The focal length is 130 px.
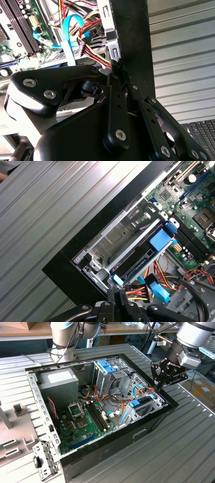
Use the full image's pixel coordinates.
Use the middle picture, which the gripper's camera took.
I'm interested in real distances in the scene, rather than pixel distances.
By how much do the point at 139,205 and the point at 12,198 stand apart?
329mm

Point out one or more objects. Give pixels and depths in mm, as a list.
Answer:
- case [67, 261]: 168 mm
- motherboard [191, 204]: 328 mm
- disk [141, 258]: 190 mm

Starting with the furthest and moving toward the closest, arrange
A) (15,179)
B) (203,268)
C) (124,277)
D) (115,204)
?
(15,179)
(203,268)
(124,277)
(115,204)

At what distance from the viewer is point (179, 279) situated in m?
0.29

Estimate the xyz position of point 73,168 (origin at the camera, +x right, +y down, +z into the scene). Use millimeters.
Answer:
(-88, -195, 342)

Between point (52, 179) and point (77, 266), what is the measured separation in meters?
0.28

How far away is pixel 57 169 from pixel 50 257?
0.753 ft

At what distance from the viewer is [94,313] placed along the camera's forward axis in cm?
10.2

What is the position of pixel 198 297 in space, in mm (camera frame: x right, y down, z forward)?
(173, 103, 249)

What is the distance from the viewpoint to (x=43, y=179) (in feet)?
1.12

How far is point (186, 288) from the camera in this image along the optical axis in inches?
11.22

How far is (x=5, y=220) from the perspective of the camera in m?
0.34

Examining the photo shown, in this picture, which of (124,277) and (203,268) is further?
(203,268)

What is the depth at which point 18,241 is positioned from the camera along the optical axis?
34.2 cm

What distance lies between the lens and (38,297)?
343 mm

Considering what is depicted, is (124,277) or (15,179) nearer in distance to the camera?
(124,277)

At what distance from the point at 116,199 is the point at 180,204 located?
0.766 ft

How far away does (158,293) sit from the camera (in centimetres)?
16.1
